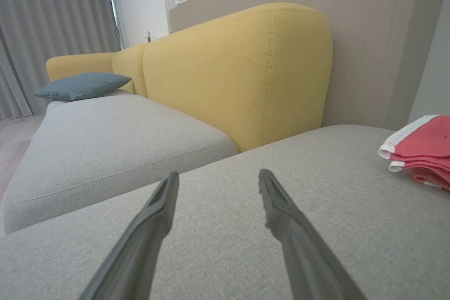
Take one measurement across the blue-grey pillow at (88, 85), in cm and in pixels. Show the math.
Actual size ≈ 66.0 cm
Endpoints: (35, 93), (130, 79)
Size in pixels = √((130 − 35)² + (93 − 79)²) = 96 px
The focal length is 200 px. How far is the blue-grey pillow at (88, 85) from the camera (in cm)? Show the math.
Depth = focal length × actual size / size in pixels = 200 × 66.0 / 96 = 137.5 cm
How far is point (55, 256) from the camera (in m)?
0.198
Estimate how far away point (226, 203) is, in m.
0.252
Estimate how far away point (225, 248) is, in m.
0.189
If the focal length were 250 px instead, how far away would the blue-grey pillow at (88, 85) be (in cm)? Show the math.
Depth = focal length × actual size / size in pixels = 250 × 66.0 / 96 = 171.9 cm
